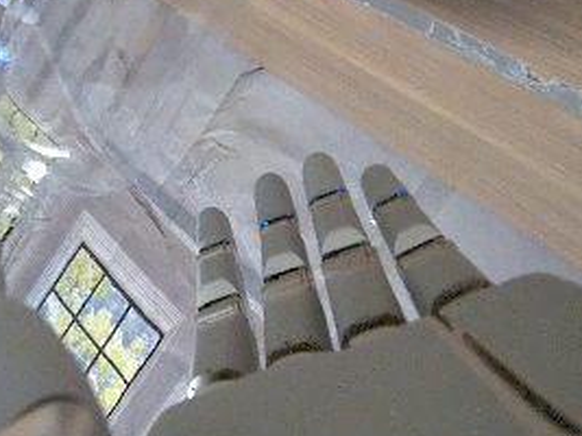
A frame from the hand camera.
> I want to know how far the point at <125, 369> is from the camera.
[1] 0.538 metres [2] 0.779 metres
1
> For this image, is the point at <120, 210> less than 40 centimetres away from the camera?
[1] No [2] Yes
1
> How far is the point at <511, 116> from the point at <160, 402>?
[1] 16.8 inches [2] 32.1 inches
1
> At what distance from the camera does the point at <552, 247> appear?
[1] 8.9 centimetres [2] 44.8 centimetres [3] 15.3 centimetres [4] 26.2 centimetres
2
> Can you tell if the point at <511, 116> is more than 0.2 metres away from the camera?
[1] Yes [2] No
1
